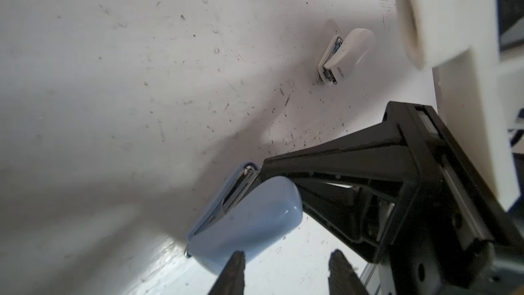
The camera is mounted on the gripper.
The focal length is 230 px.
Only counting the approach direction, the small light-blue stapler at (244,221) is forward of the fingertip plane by 1.9 cm.
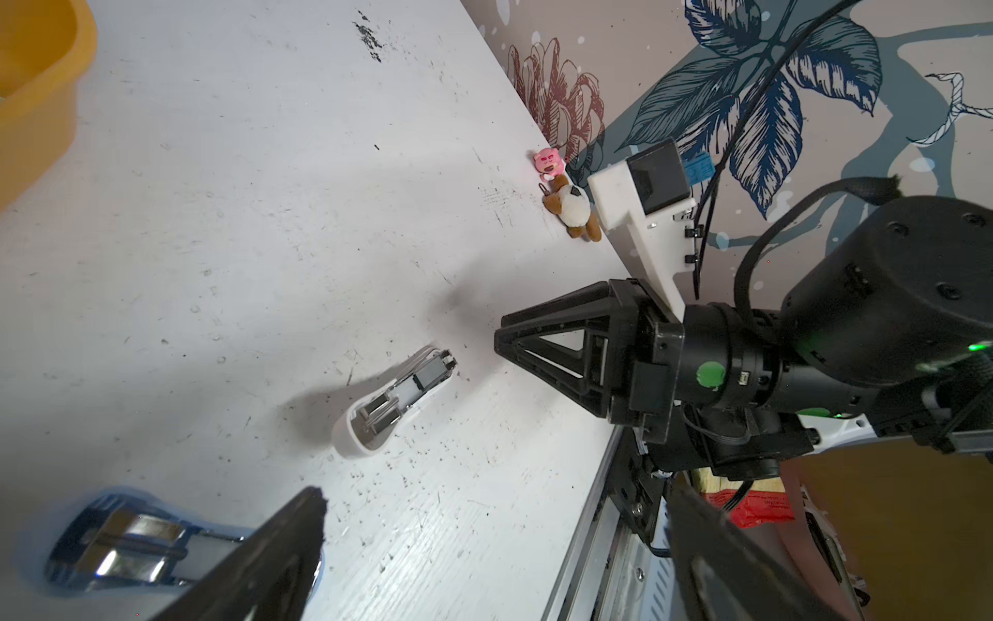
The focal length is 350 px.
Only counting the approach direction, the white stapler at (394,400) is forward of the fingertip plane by 11.4 cm.
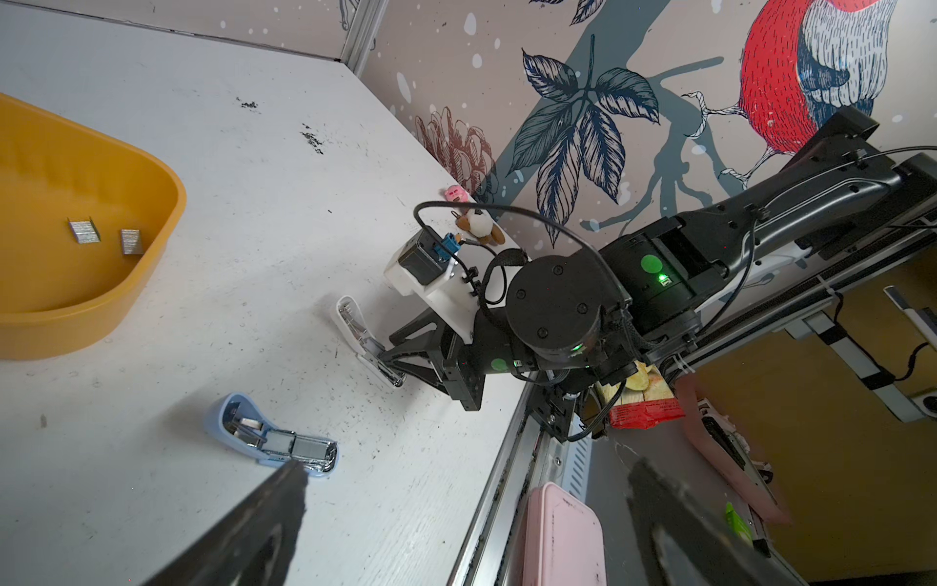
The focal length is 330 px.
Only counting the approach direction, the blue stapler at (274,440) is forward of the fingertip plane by 11.7 cm.
